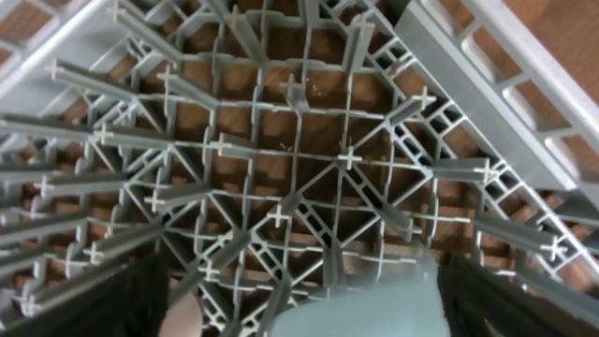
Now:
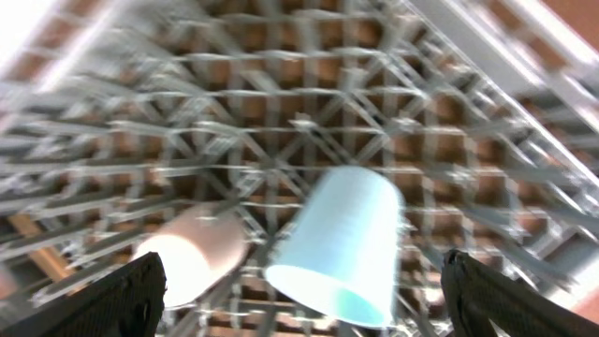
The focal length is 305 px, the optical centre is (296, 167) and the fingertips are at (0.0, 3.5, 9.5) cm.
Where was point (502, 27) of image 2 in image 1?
[534, 118]
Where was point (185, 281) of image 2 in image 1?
out of view
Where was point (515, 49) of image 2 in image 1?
[548, 144]
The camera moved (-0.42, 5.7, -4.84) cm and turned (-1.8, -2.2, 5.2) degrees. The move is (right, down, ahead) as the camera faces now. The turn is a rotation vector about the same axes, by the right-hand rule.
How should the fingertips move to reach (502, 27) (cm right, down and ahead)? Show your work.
Match in image 1: (534, 118)
Lens distortion: small
Without the rotation = (534, 118) rotated by (1.8, 2.2, -5.2) degrees = (549, 84)
Shift in y = 84 - 27 = 57 px
Pixels from centre = 84 - 167 = -83 px
Depth = (focal length * move down - pixels from centre * move ahead) / shift = (305 * 5.7 - (-83) * (-4.84)) / 57 = (1738.5 - 401.72) / 57 = 1336.78 / 57 = 23.5 cm
Right of the camera ~ 16.1 cm
Down from the camera ~ -10.9 cm
From the fingertips = (right, down, depth) - fingertips = (16.1, -10.9, 23.5) - (0.0, 3.5, 9.5) = (16.1, -14.4, 14.0) cm
Would closing now pinch that exact spot? no
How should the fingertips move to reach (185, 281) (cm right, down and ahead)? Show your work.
Match in image 1: out of view, so can't triangulate
Depth ~ 22.5 cm
Right of the camera = (x - centre x) * depth / focal length = (185 - 296) * 22.5 / 305 = -8.2 cm
Down from the camera = (y - centre y) * depth / focal length = (281 - 167) * 22.5 / 305 = 8.4 cm
From the fingertips = (right, down, depth) - fingertips = (-8.2, 8.4, 22.5) - (0.0, 3.5, 9.5) = (-8.2, 4.9, 13.0) cm
Would closing now pinch that exact spot? no
